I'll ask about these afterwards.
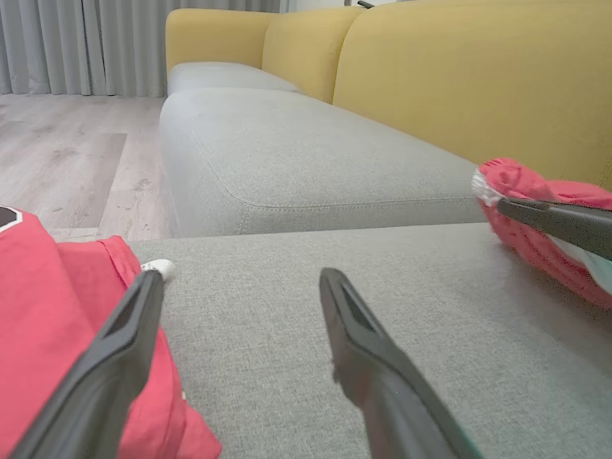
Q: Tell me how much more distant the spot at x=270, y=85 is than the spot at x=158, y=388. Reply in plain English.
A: My estimate is 159.2cm.
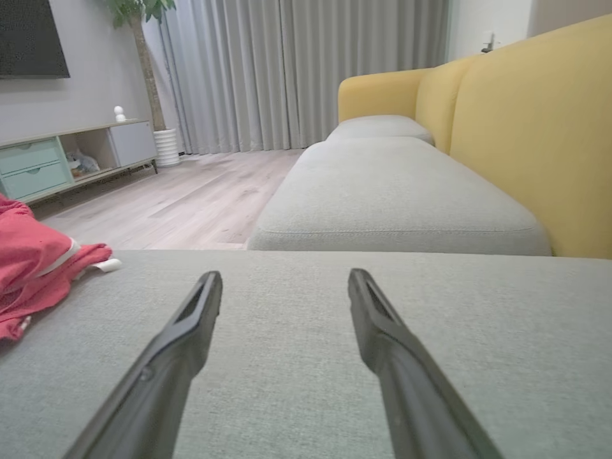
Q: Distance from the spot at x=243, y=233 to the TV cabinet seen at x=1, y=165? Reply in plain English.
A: Just about 147.5cm.
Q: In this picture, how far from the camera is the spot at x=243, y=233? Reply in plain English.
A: Approximately 145.7cm.
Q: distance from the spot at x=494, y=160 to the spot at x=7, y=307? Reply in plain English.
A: roughly 107.1cm
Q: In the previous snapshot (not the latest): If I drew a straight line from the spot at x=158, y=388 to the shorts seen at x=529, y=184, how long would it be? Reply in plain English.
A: Straight line: 25.3cm.
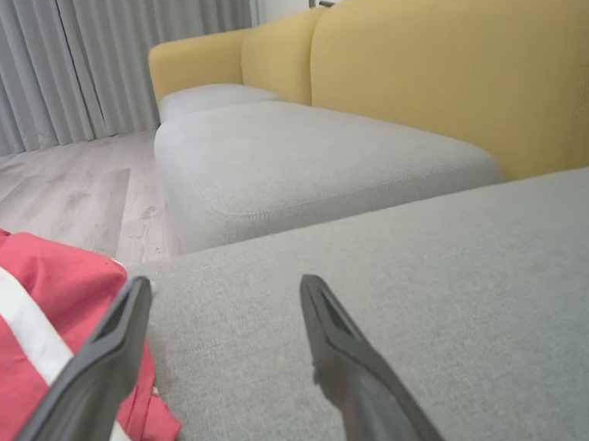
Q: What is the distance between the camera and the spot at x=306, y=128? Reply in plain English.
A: Depth: 91.8cm.
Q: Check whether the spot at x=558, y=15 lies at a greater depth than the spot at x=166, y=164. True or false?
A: false
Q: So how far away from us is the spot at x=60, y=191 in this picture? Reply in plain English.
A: It's about 186.1cm away.
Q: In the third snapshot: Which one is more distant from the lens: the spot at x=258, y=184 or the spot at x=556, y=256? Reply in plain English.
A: The spot at x=258, y=184, it's more distant.
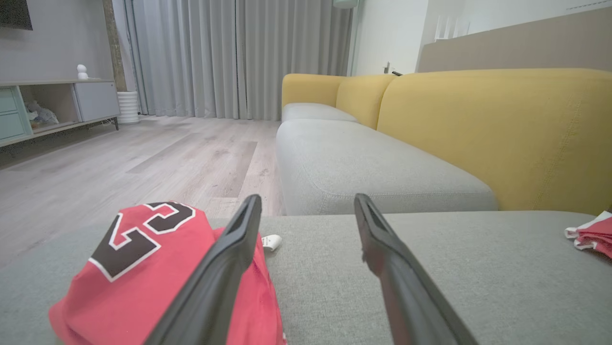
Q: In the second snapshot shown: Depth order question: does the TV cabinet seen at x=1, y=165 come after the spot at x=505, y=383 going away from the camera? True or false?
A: true
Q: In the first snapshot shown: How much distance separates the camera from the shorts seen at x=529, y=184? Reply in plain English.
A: I'd estimate 27.6cm.
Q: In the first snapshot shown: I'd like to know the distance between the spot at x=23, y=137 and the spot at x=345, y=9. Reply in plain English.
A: Roughly 163.3cm in a straight line.
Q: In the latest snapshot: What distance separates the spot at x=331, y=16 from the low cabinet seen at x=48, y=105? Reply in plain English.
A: Roughly 321.0cm.
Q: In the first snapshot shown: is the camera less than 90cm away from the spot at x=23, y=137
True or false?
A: false
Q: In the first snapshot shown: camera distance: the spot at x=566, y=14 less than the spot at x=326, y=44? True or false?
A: true
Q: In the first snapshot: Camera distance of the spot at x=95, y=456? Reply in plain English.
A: Somewhere near 5.6cm.
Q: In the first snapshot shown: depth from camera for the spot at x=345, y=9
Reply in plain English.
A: That's 163.0cm.
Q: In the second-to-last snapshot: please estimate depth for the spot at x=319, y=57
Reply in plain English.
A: It's 152.3cm away.
